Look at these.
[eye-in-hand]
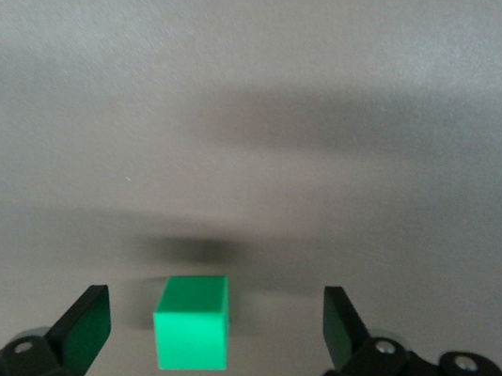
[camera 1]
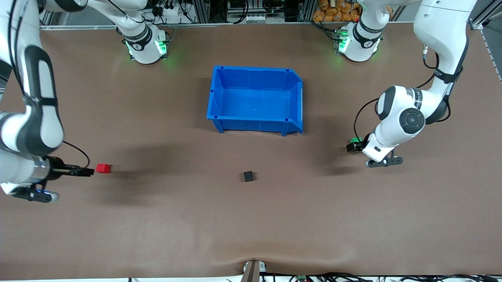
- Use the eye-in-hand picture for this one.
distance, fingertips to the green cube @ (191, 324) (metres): 0.02
